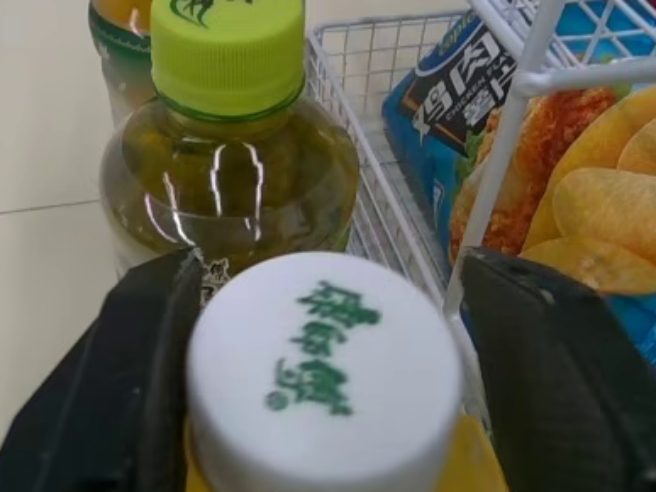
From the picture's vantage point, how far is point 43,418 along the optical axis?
0.062m

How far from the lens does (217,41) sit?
115 millimetres

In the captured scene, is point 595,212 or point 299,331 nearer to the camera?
point 299,331

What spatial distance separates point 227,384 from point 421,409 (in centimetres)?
2.0

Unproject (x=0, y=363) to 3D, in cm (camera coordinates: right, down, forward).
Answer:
(-12.2, 4.4, 24.3)

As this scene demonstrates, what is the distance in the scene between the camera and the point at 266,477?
71 mm

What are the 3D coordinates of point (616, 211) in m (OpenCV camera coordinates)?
(0.078, -0.010, 0.186)

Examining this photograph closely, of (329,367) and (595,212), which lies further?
(595,212)

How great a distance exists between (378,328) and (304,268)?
0.013m

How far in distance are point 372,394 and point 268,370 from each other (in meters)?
0.011

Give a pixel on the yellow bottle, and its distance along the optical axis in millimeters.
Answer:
(328, 377), 71 millimeters

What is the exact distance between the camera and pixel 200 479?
0.270 ft

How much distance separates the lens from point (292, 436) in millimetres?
67

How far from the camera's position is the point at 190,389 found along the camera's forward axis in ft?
0.234

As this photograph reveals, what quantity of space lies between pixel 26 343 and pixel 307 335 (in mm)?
209

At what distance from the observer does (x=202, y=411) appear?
6.9cm

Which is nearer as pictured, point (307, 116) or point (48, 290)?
point (307, 116)

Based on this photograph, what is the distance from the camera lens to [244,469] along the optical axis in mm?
70
